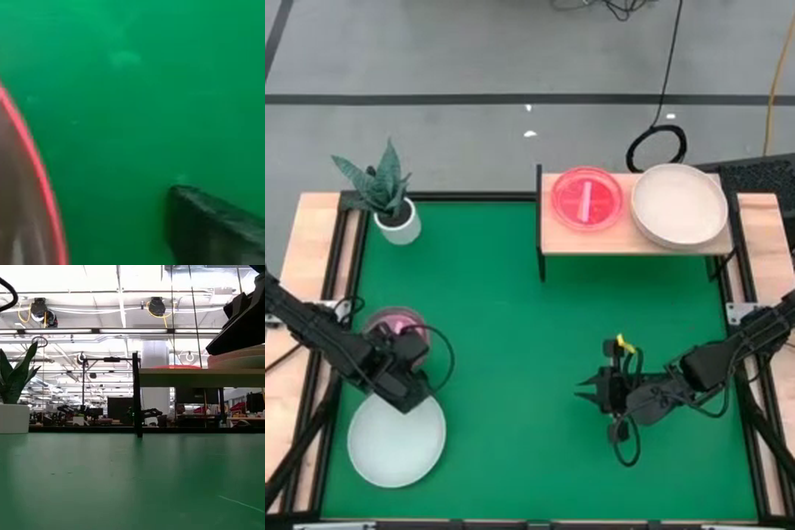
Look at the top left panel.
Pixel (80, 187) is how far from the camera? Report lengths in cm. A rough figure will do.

About 12 cm

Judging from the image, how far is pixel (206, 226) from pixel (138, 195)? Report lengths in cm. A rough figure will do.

About 3 cm

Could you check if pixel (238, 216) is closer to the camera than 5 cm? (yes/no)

No

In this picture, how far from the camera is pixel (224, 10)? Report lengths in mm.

About 125 mm

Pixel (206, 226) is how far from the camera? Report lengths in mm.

About 95 mm

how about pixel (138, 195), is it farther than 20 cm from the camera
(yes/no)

No

